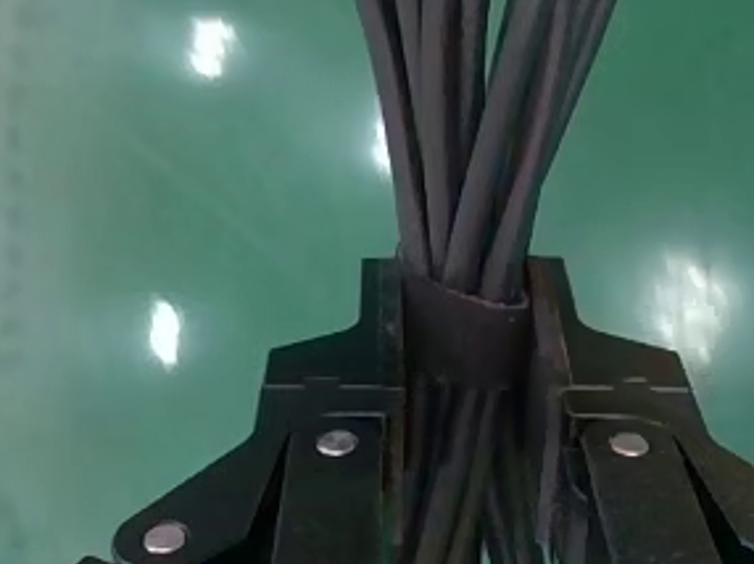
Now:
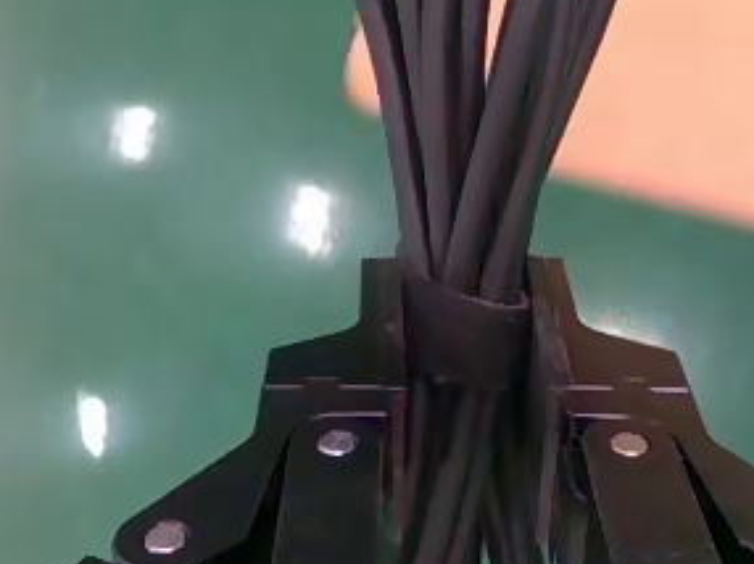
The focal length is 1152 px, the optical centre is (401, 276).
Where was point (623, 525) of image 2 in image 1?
on the gripper
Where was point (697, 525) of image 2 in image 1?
on the gripper
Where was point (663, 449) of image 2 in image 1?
on the gripper
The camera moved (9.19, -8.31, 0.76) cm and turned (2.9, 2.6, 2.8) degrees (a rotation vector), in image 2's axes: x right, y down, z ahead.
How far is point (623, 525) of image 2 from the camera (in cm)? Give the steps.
In image 1: it moves with the camera, so can't triangulate
Estimated depth ~ 10.9 cm
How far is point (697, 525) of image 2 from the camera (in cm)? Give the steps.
In image 1: it moves with the camera, so can't triangulate
Estimated depth ~ 10.9 cm
